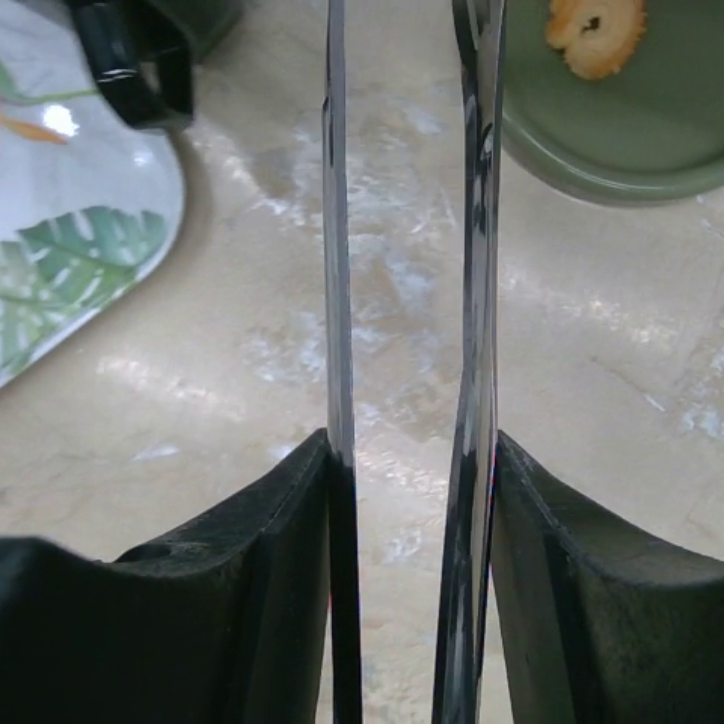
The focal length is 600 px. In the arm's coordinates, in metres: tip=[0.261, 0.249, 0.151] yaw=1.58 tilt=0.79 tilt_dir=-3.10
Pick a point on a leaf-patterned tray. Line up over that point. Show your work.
Leaf-patterned tray: at (55, 204)
Going straight down, the gripper lands at: (424, 383)
Gap right in the image: about -0.168 m
Gap up in the image: about 0.084 m
Image right, in the arm's axes = (cos(yaw), sin(yaw)) = (cos(1.58), sin(1.58)) = (-0.009, 1.000)
Image up, in the arm's axes = (-sin(yaw), cos(yaw)) = (-1.000, -0.009)
Move = gap right * image right + gap up * image up = -0.168 * (-0.009, 1.000) + 0.084 * (-1.000, -0.009) = (-0.082, -0.169) m
Target = tip + move = (0.261, 0.249) + (-0.082, -0.169) = (0.179, 0.080) m
Length of the move = sqrt((-0.082)^2 + (-0.169)^2) = 0.188 m
Already lined up (within 0.02 m)? 0.188 >= 0.02, so no
